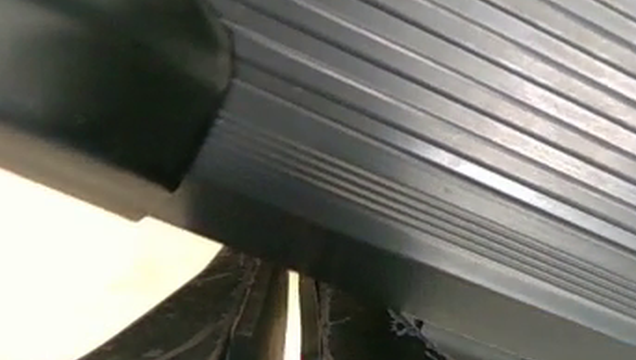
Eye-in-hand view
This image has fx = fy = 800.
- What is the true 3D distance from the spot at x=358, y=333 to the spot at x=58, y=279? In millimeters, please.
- Approx. 126 mm.
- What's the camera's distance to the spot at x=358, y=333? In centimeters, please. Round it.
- Approx. 9 cm.
